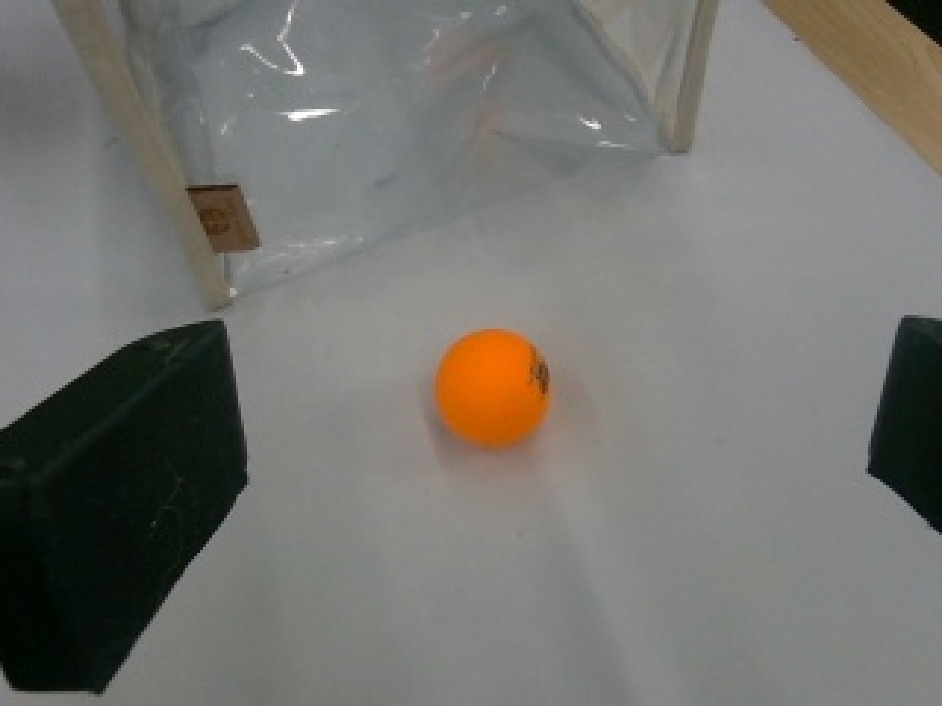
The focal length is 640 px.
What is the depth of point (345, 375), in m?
0.247
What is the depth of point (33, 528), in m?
0.054
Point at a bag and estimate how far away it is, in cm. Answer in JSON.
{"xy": [390, 119], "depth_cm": 32.2}
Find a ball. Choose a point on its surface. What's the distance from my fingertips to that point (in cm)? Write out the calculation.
Where the fingertips would meet: pixel (561, 390), depth ≈ 11.2 cm
Ball: pixel (493, 386), depth ≈ 20.8 cm
Forward = object depth − fingertip depth = 20.8 − 11.2 = 9.6 cm
Right of the fingertips ≈ -1.5 cm
Down from the fingertips ≈ 0.5 cm
Distance = √(forward² + right² + down²) = √(9.6² + (-1.5)² + 0.5²) = 9.7 cm
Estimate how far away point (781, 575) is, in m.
0.208
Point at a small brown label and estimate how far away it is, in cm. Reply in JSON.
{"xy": [219, 219], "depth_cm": 23.1}
